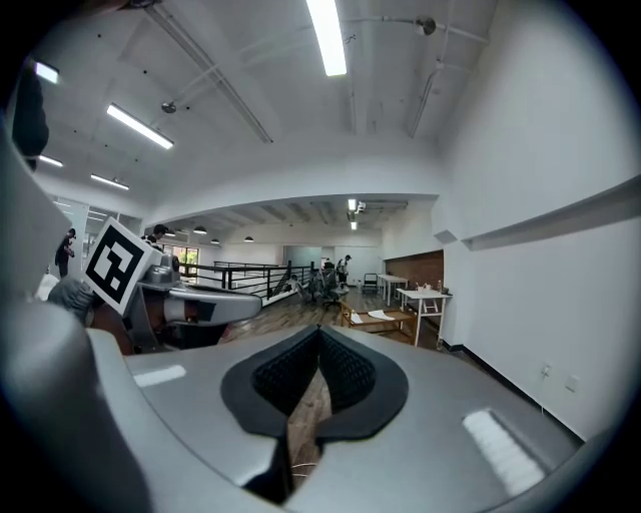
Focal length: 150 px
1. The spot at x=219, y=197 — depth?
2.557 m
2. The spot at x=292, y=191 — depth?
2.188 m
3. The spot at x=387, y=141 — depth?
1.910 m
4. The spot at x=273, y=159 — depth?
2.334 m
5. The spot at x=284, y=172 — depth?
2.257 m
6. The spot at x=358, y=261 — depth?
5.696 m
